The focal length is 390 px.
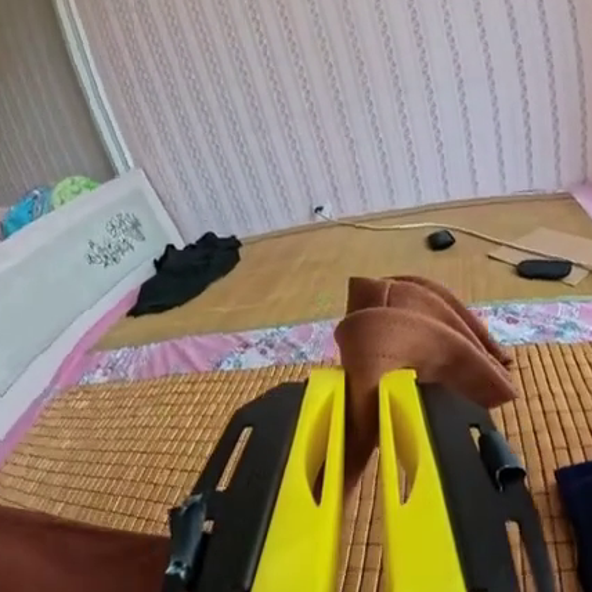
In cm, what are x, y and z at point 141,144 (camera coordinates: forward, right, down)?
(183.8, -77.5, -76.5)

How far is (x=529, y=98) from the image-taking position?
124.3cm

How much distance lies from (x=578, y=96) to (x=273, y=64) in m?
1.207

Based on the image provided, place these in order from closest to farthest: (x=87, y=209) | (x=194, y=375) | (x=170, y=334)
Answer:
(x=194, y=375) < (x=170, y=334) < (x=87, y=209)

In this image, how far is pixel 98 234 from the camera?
159.9cm

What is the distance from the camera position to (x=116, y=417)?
36.10 inches

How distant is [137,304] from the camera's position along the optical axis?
152.7 cm

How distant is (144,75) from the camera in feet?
5.397

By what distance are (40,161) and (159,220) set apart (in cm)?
83.2

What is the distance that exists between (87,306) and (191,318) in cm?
52.9

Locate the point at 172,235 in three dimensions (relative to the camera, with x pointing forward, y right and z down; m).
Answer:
(1.995, -0.643, -0.322)

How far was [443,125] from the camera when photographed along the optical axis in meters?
1.422

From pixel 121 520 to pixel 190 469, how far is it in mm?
168

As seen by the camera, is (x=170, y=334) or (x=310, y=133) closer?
(x=170, y=334)

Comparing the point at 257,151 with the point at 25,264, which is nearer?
the point at 25,264

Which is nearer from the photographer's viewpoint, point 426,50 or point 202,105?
point 426,50

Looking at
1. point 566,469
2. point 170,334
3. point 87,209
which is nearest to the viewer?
point 566,469

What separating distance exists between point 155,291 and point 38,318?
1.535 ft

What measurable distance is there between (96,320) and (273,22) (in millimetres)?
1365

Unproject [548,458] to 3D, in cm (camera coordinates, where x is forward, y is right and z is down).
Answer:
(44.0, 35.8, 22.2)

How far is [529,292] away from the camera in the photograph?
2.676 feet

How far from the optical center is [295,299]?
1160mm

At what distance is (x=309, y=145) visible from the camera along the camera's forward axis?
164.3cm
